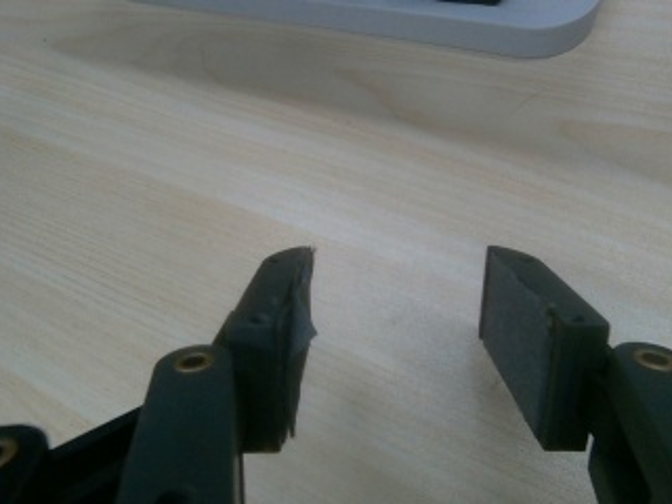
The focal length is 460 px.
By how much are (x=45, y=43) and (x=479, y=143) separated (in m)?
0.223

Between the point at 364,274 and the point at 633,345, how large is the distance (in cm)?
8.1

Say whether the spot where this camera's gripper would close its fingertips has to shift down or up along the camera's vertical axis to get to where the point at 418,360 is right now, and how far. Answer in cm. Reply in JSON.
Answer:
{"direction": "down", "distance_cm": 2.3}

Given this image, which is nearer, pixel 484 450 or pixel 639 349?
pixel 639 349

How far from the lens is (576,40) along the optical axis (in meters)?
0.156

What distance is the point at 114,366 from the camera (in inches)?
5.73

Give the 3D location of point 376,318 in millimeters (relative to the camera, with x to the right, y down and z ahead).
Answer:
(12, 19, 133)

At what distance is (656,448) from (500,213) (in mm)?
95

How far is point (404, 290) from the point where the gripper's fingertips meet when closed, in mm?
24

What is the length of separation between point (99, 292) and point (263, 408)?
11.2cm

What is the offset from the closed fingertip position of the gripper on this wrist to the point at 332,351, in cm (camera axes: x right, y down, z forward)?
(-1.5, 2.2, 2.0)

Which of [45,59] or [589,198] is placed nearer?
[589,198]

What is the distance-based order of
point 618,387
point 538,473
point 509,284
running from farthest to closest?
point 538,473 → point 509,284 → point 618,387

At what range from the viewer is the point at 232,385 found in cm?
6.3

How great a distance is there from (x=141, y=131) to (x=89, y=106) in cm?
3.6

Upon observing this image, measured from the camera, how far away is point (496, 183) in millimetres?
143

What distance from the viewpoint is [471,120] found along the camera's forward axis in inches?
6.11

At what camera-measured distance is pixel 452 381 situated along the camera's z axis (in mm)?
121

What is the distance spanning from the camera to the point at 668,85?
5.67 inches

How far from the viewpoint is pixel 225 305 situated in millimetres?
146

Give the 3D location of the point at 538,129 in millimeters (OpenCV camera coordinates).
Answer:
(67, -41, 148)

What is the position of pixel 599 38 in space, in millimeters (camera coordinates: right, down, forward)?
(94, -76, 158)

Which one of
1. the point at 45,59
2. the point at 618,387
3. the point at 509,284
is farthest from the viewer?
the point at 45,59

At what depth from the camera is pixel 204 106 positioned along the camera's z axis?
0.616 feet

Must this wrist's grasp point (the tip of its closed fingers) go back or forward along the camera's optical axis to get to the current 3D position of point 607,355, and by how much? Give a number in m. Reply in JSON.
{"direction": "back", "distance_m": 0.044}

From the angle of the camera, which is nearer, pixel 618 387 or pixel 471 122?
pixel 618 387

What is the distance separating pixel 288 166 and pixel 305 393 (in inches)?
3.12
